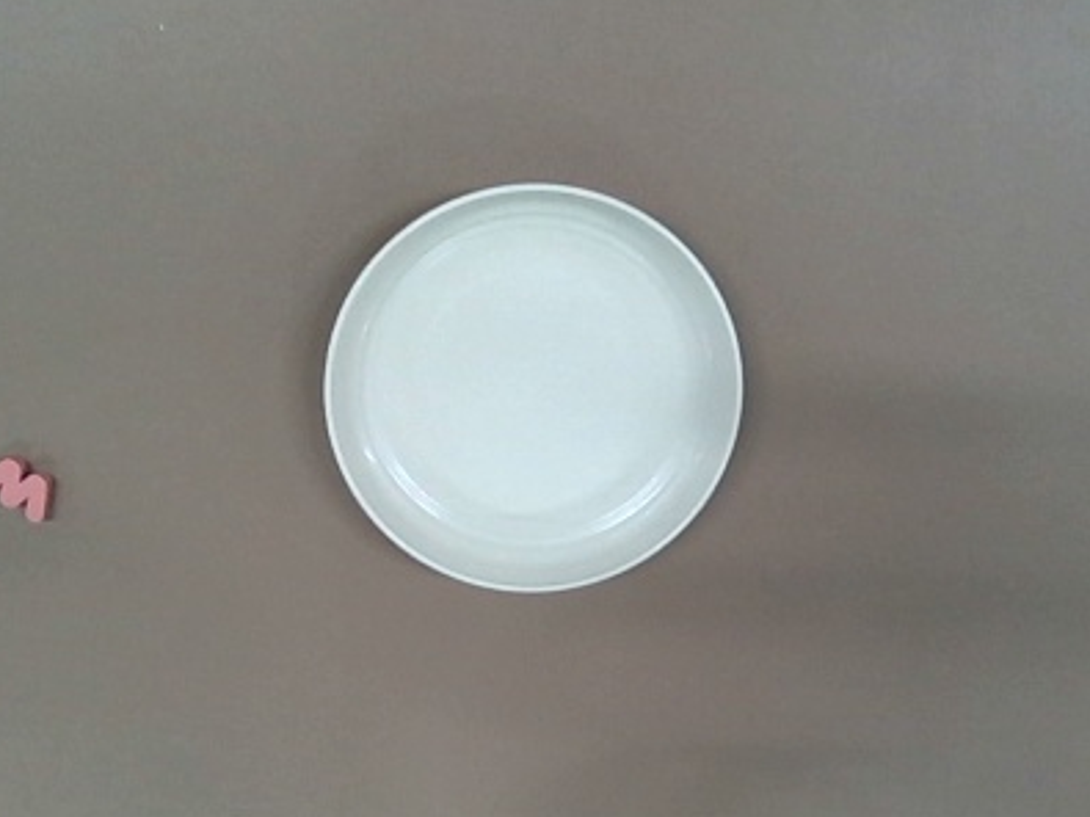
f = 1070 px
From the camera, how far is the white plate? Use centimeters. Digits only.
52.5
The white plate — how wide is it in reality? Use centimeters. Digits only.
19.7
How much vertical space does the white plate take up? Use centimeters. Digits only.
1.8
